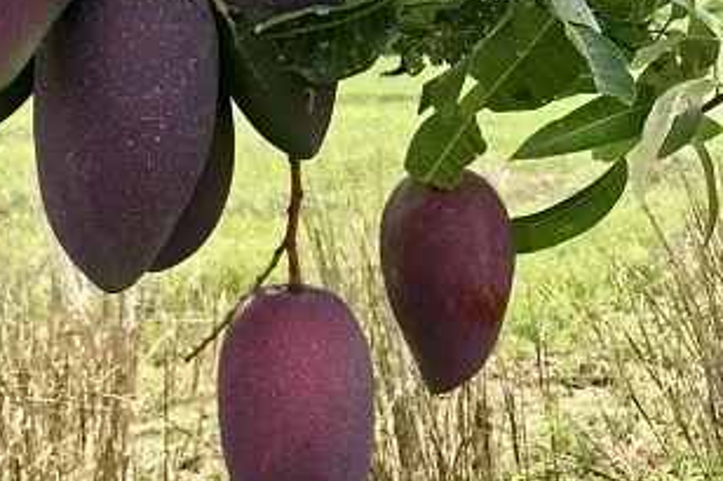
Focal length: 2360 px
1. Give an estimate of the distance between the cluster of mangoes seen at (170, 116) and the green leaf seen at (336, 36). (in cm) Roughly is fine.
9cm
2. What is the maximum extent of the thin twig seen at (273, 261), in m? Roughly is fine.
0.11m
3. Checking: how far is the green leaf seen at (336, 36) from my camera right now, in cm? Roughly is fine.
104cm
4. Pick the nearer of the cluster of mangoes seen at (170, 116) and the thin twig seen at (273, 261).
the cluster of mangoes
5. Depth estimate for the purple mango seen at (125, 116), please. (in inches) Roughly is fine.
39in
